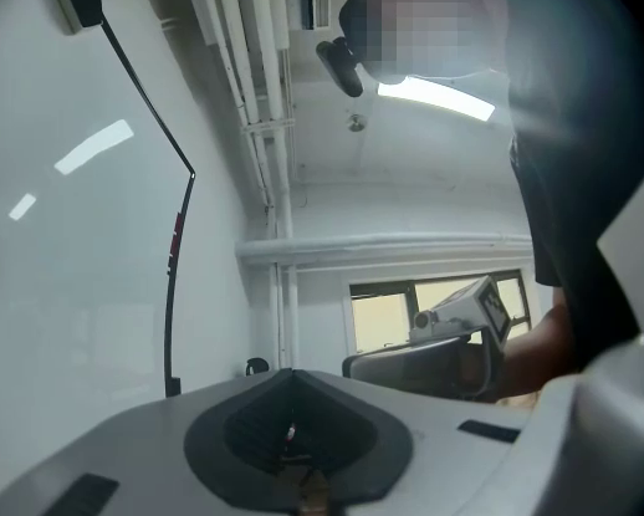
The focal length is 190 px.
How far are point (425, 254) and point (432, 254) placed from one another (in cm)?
11.3

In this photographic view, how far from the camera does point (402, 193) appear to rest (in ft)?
8.36

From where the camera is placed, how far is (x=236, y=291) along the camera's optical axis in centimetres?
155.8

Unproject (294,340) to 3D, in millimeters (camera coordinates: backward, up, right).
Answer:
(-1657, -779, -253)

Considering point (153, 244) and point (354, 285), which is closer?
point (153, 244)

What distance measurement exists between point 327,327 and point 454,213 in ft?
7.99

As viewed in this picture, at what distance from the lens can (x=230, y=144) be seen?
1.63 meters

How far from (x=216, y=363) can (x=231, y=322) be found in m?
0.40

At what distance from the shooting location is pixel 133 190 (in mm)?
245

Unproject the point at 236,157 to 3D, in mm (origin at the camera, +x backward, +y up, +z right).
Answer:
(-1825, 1135, -896)

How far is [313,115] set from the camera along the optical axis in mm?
1806

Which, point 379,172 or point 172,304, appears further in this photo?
point 379,172

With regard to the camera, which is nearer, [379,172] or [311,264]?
[311,264]

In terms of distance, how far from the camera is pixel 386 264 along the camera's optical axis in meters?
2.24

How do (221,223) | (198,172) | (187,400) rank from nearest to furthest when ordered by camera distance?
1. (187,400)
2. (198,172)
3. (221,223)

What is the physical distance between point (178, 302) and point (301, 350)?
1.36 m

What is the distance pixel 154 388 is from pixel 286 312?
1644mm

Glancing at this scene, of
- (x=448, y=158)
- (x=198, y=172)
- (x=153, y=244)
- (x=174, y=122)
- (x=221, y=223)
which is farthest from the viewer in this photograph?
(x=448, y=158)

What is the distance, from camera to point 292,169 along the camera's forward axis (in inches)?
88.43

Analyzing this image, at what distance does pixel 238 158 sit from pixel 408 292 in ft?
8.69

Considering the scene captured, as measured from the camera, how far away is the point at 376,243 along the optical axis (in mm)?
1780

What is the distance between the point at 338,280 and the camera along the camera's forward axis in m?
2.14

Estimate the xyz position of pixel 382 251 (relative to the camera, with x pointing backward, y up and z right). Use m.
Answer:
(-1.909, 0.068, 0.613)
